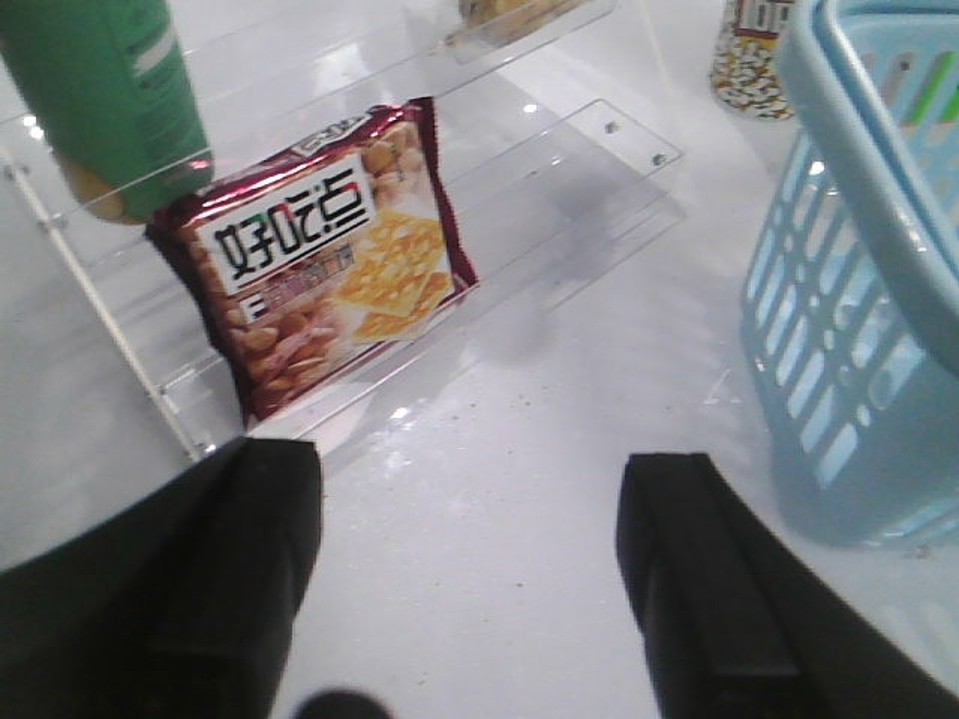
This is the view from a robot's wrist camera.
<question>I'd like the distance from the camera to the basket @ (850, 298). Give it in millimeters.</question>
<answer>~299 mm.</answer>
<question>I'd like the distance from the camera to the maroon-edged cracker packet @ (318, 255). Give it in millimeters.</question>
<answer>~346 mm.</answer>
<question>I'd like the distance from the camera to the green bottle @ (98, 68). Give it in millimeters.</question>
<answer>~280 mm.</answer>
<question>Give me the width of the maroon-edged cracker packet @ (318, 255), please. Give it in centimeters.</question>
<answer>~13.7 cm.</answer>
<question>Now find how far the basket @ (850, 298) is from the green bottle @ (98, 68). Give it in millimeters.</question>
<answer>~307 mm.</answer>
